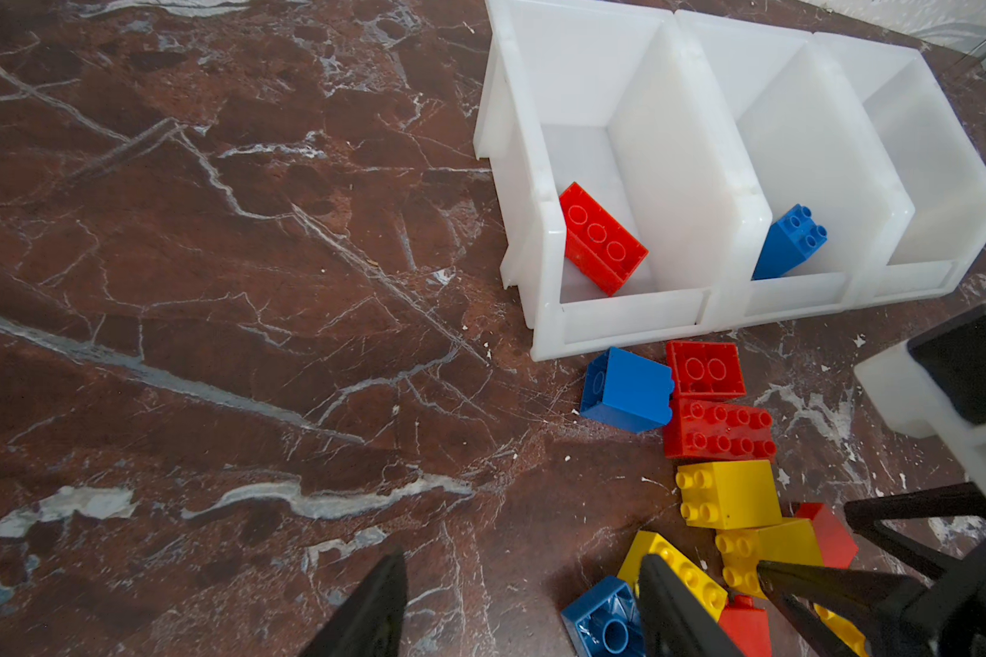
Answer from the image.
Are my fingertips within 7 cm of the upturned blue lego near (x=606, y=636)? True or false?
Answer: False.
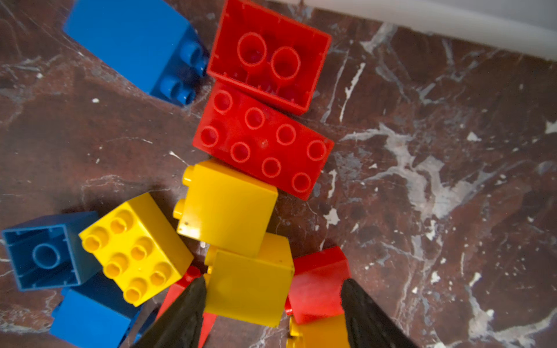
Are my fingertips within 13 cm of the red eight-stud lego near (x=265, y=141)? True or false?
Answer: True.
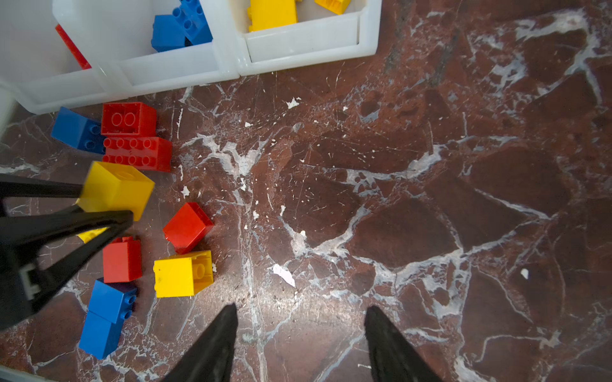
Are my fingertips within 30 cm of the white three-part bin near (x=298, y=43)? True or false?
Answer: True.
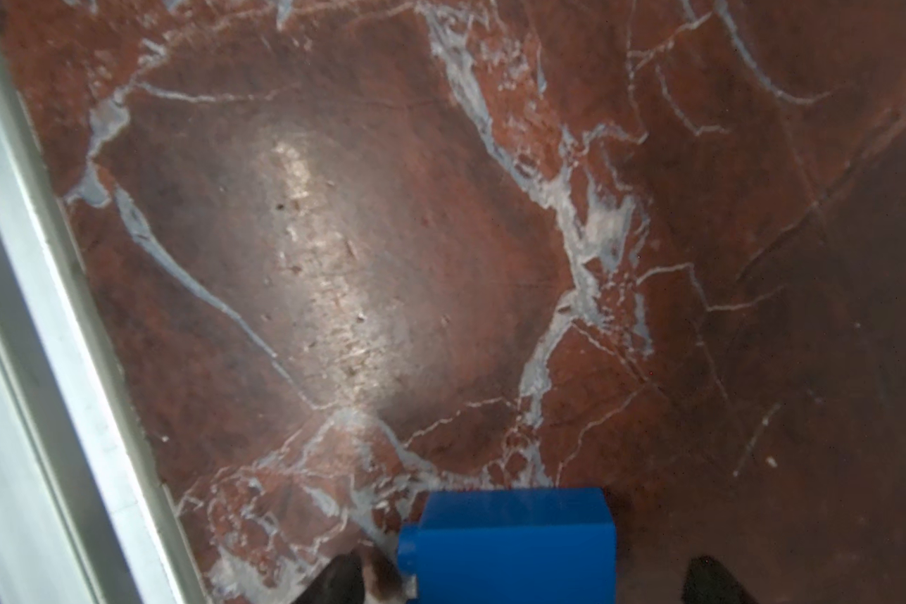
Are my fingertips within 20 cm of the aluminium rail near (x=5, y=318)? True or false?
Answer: True.
